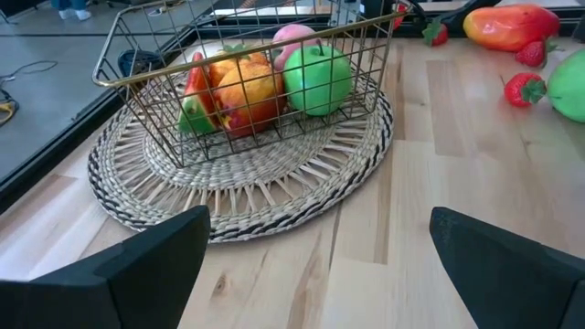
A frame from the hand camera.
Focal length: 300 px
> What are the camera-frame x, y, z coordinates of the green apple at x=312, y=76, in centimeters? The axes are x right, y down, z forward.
(1.8, -9.8, 31.8)
